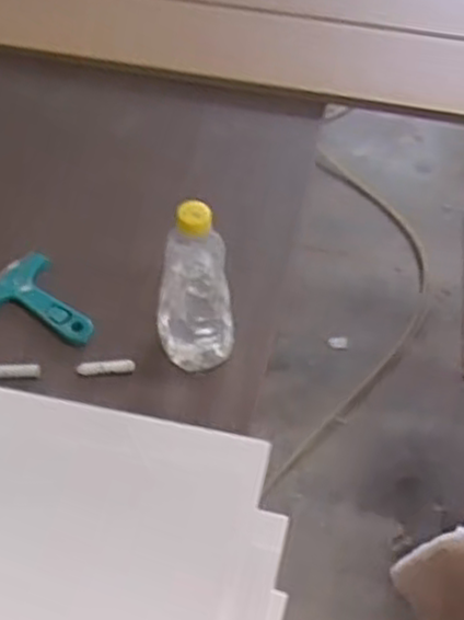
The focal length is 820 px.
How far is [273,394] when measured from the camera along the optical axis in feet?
5.137

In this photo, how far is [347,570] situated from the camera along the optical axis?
132.2 cm

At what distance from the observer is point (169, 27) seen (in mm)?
1174

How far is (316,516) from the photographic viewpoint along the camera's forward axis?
139.7cm

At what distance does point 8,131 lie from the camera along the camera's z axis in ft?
3.795

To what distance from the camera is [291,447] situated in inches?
58.03

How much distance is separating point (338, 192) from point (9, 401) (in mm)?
1294

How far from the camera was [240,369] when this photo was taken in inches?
61.29

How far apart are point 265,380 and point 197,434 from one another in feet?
3.055

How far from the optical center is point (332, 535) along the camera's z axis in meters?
1.375

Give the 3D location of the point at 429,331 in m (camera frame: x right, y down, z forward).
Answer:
(0.394, 0.046, 1.646)

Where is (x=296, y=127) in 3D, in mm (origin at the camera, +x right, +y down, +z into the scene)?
(85, -241, 1112)

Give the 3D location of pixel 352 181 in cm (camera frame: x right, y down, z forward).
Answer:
(27.0, -28.5, 186.7)

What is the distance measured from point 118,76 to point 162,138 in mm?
102

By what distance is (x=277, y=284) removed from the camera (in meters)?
1.643

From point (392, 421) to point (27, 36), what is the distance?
89.6 centimetres
